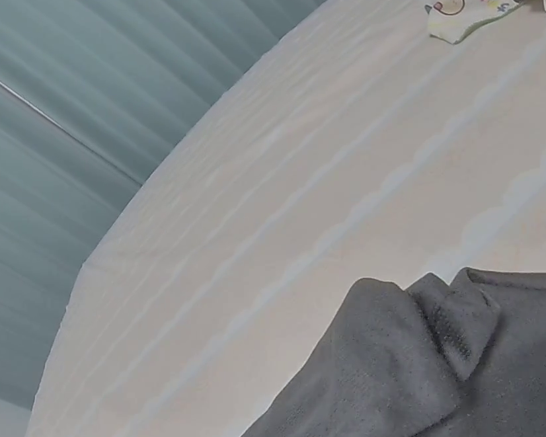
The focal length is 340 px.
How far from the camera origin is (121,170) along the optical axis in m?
1.380

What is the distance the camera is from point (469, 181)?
0.170 meters

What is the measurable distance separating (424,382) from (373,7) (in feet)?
2.083

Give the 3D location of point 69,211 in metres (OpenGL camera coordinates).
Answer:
(-0.867, 0.066, -1.387)

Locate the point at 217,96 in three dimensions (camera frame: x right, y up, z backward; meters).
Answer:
(-0.215, 0.482, -1.371)

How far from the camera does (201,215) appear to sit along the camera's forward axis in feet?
1.424

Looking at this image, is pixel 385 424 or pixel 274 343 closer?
pixel 385 424

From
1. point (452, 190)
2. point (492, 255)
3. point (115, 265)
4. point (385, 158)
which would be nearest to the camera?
point (492, 255)

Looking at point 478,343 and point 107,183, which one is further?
point 107,183

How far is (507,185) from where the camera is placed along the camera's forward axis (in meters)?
0.151

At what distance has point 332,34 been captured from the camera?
0.597 m

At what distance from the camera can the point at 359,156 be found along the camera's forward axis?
0.260 meters

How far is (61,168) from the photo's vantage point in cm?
131.2

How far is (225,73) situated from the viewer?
1.344 metres

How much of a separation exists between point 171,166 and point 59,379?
1.874ft

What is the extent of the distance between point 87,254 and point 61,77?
2.491 feet

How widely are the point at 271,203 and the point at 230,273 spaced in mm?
73

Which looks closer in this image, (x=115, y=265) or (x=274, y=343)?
(x=274, y=343)

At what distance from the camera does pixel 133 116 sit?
1321mm

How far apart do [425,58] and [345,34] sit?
0.287 m

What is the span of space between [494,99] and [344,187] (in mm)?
117

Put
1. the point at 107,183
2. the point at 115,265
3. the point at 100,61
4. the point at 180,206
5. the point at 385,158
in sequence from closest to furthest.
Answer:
the point at 385,158
the point at 180,206
the point at 115,265
the point at 100,61
the point at 107,183

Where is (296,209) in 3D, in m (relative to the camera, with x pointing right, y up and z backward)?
(0.018, 0.007, -0.273)
